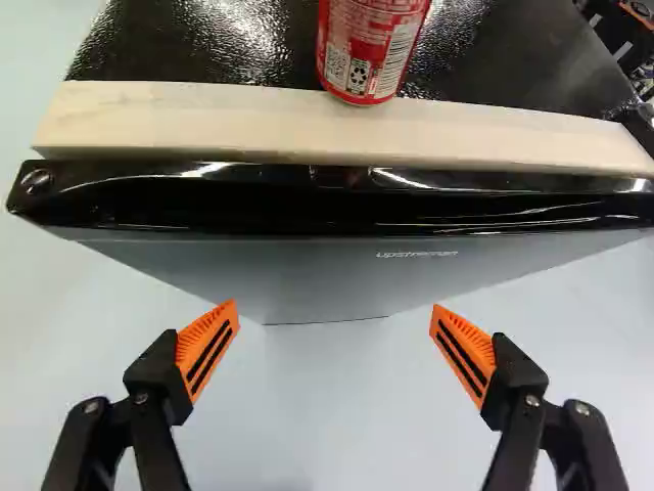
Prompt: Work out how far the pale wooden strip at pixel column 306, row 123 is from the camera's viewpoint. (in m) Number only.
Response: 0.158

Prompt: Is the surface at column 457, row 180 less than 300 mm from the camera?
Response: yes

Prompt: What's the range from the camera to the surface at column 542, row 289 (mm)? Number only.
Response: 1061

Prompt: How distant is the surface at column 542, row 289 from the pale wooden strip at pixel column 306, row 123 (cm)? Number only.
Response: 130.9

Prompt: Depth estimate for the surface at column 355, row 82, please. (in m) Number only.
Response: 0.150

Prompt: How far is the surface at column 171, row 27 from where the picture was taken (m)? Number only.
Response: 0.174

